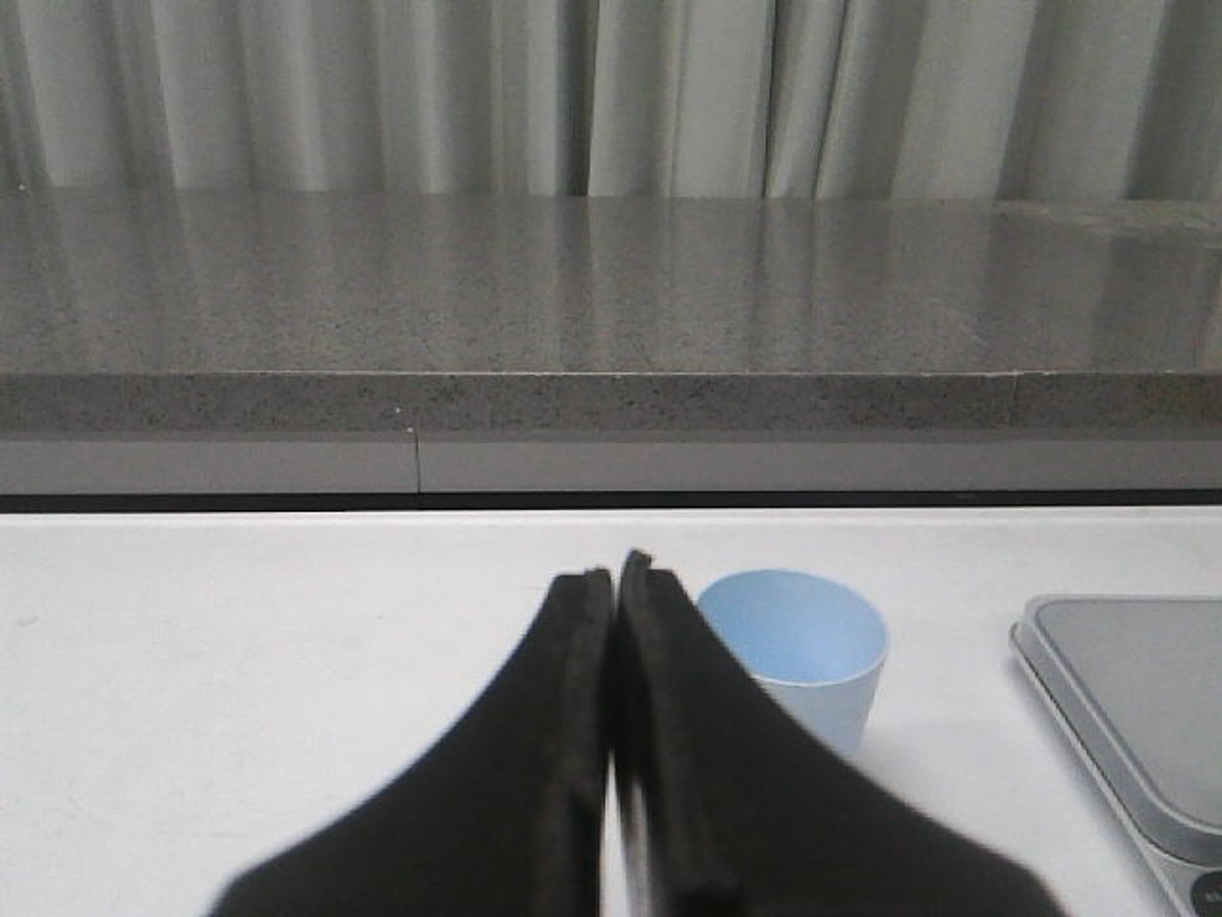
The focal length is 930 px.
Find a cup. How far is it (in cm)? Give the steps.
Location: (799, 631)
Opposite edges: (743, 572), (871, 700)
Size in pixels = sqrt((871 - 743)**2 + (700 - 572)**2) = 181 px
True size ~ 7.4 cm
Distance from the camera = focal length * true size / size in pixels = 930 * 7.4 / 181 = 38.0 cm
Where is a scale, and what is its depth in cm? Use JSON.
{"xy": [1127, 669], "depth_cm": 41.2}
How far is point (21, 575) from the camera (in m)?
0.529
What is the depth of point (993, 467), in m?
0.616
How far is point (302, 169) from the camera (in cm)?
112.5
